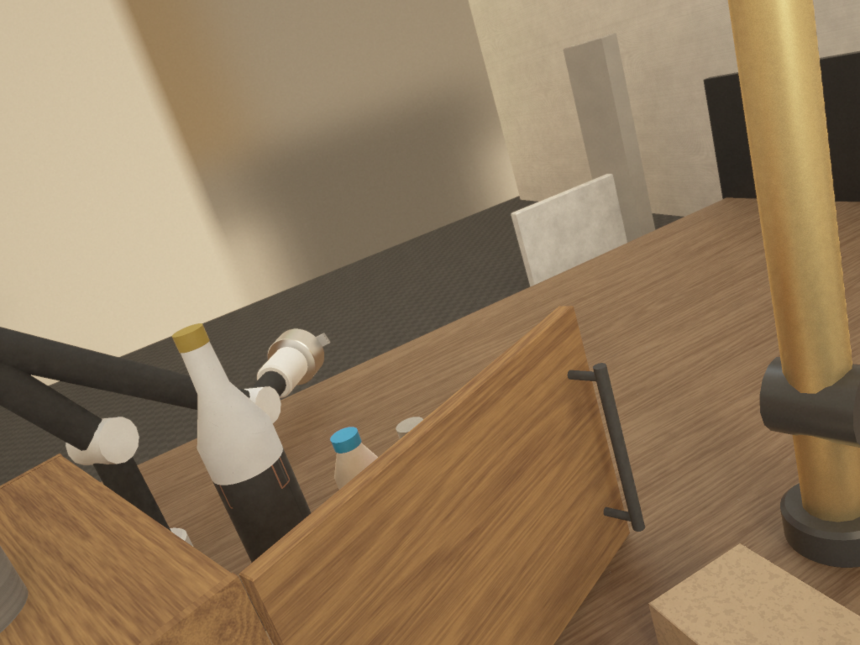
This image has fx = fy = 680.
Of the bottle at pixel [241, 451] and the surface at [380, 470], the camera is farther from the bottle at pixel [241, 451].
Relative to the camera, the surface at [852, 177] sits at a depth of 50.5 inches.
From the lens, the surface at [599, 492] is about 23.8 inches away.
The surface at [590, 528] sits 23.4 inches from the camera.
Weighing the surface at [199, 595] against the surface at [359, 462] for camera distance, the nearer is the surface at [199, 595].
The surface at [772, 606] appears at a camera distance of 18.3 inches.
